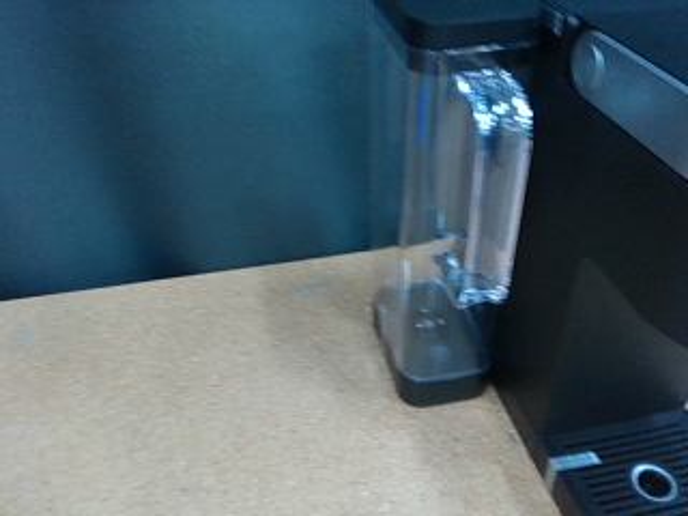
the keurig machine located at (x=624, y=216) camera range (cm) ... 32.6
true distance the keurig machine located at (x=624, y=216) to the point at (x=381, y=72) (cm) ... 18.1
estimated 3D distance, the point at (x=497, y=224) to the point at (x=648, y=108) (cm) ... 10.9
lens-to-point at (x=665, y=310) distance (cm) ... 31.1
depth at the point at (x=338, y=441) (cm) ... 50.6
